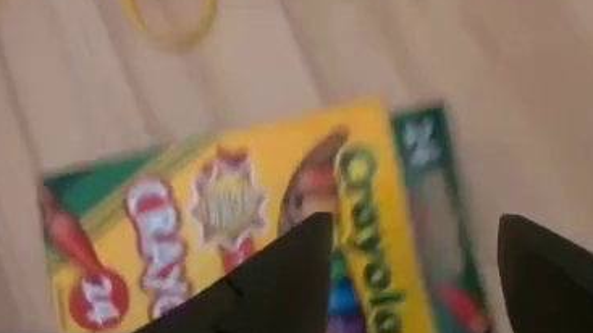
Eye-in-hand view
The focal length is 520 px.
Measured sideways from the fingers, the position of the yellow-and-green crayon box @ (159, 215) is 6.6 cm to the left.
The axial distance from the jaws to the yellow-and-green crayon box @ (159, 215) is 2.3 cm.
